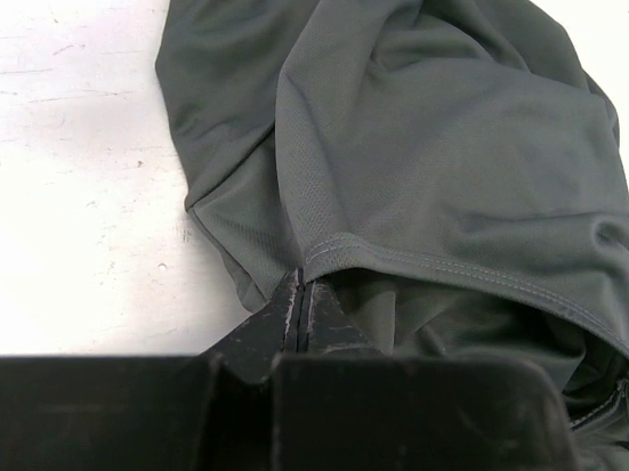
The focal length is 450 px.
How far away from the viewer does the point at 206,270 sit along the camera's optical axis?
9.38 inches

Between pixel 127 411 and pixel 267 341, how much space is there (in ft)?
0.19

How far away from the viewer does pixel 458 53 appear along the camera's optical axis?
0.827ft

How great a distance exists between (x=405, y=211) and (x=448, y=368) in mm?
180

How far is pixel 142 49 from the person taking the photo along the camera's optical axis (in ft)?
0.80

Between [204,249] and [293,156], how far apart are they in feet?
0.27

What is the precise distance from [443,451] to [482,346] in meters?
0.20

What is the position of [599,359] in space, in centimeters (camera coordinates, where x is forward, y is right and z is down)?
(21.5, 14.0, 6.1)

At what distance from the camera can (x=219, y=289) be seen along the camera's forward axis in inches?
9.40

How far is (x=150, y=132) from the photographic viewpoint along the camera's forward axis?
0.787 feet

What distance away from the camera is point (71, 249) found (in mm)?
226

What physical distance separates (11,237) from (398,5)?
9.21 inches

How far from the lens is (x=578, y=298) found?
205mm

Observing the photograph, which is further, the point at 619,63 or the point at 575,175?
the point at 619,63

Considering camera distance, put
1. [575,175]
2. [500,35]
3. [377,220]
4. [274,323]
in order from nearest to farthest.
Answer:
[274,323] < [377,220] < [575,175] < [500,35]

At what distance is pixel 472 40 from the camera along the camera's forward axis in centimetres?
25.3

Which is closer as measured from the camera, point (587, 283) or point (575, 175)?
point (587, 283)

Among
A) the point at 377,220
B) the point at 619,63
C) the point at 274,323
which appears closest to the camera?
the point at 274,323

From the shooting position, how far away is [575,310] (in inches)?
7.66

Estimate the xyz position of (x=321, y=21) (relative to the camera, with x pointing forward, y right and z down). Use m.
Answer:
(0.220, 0.003, -0.106)

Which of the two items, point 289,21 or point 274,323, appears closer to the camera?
point 274,323

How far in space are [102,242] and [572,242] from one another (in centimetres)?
23.1

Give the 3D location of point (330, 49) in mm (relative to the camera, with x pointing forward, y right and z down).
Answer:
(220, 8, -92)
